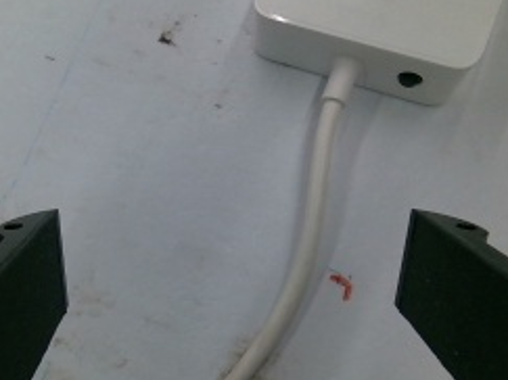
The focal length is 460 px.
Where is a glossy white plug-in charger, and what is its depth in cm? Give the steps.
Location: (412, 28)
Opposite edges: (256, 42), (486, 42)
Span in the image = 486 − 256 = 230 px
Physical span ≈ 8.4 cm
Depth = focal length × physical span / span in the image = 460 × 8.4 / 230 = 16.8 cm
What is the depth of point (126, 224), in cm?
19.8
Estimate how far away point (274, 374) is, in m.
0.178
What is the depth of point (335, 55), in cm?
17.7
